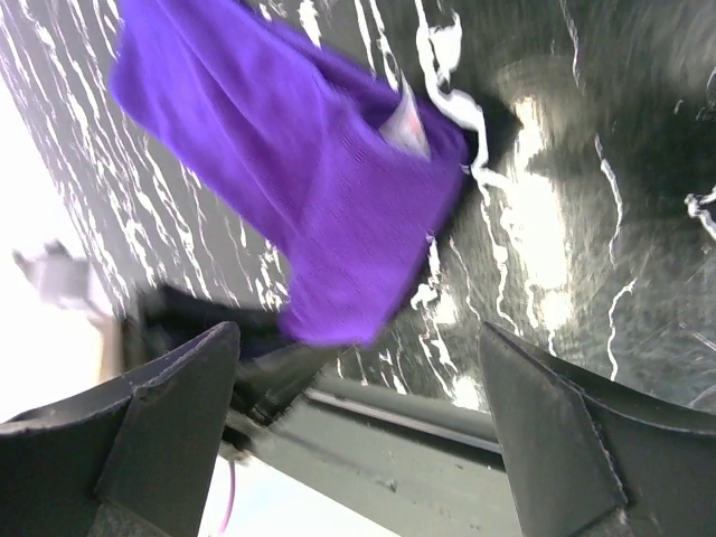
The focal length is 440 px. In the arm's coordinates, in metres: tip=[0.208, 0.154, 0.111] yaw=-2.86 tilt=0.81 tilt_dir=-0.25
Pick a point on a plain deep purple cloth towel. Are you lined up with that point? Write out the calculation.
Plain deep purple cloth towel: at (274, 118)
Where the gripper would land, going straight down: (496, 239)
Gap right in the image ≈ -0.148 m
Gap up in the image ≈ 0.045 m
Image right, in the arm's axes = (cos(yaw), sin(yaw)) = (cos(-2.86), sin(-2.86)) = (-0.961, -0.278)
Image up, in the arm's axes = (-sin(yaw), cos(yaw)) = (0.278, -0.961)
Move = gap right · image right + gap up · image up = -0.148 · (-0.961, -0.278) + 0.045 · (0.278, -0.961) = (0.155, -0.002) m
Target = tip + move = (0.208, 0.154) + (0.155, -0.002) = (0.363, 0.152) m
Distance to move = √(0.155² + (-0.002)²) = 0.155 m
Lined up (within 0.02 m)? 0.155 ≥ 0.02, so no
